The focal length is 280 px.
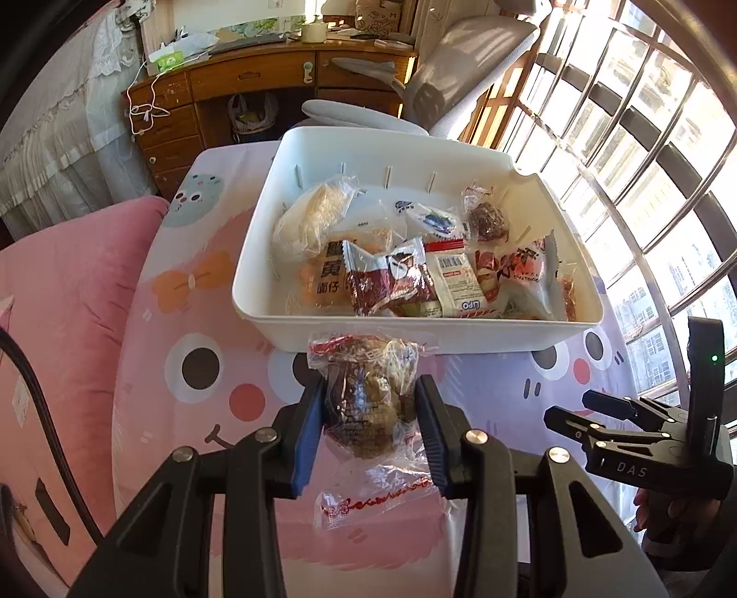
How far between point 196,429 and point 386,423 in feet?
0.666

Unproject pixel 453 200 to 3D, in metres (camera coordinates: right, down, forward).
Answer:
(0.121, -0.156, 0.361)

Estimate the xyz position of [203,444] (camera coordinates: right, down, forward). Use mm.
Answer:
(-144, 117, 200)

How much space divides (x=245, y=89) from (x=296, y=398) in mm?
1100

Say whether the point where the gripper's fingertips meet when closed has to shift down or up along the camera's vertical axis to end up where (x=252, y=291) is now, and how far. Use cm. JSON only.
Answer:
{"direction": "up", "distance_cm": 5.0}

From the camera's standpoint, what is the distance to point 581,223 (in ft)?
1.534

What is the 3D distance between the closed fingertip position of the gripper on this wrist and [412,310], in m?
0.103

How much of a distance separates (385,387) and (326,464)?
0.153 meters

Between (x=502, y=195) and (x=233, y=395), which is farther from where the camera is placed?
(x=502, y=195)

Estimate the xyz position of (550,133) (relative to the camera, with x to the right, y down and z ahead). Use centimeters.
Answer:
(45.8, -44.6, 49.0)

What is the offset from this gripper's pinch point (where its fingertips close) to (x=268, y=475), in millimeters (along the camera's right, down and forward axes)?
(-26, 9, -67)

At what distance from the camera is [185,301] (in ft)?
0.847

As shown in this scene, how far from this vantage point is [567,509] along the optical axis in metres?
0.042

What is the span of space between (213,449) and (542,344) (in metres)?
0.325

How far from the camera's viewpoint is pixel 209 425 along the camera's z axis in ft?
0.684

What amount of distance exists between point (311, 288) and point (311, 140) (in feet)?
0.639

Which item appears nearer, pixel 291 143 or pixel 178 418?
pixel 178 418

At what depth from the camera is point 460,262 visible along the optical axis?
0.243 metres

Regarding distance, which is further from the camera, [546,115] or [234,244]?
[546,115]

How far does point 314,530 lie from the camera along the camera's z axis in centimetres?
17.9

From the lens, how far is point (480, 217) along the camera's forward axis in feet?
1.058

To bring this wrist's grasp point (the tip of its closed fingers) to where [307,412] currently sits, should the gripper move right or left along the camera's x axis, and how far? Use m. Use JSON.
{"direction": "left", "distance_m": 0.019}

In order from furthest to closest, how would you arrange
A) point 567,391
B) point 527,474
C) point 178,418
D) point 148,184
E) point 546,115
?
point 148,184, point 546,115, point 567,391, point 178,418, point 527,474

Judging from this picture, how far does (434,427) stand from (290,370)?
7.14 inches

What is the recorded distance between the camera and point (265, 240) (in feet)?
0.754

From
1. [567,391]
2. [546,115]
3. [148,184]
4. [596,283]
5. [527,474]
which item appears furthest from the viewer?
[148,184]

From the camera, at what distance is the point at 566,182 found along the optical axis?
0.490m
